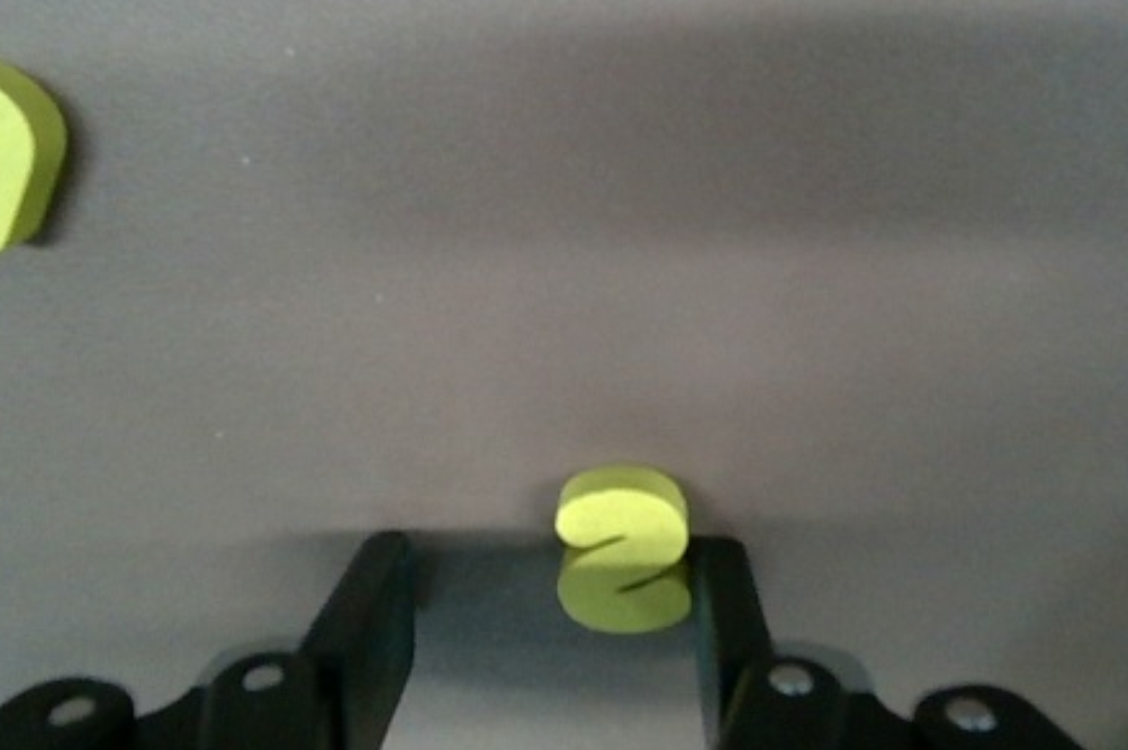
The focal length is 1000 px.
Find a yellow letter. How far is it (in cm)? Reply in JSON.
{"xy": [623, 514], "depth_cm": 14.6}
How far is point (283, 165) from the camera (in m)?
0.139
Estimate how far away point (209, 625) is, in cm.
16.1
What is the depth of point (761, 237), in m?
0.140
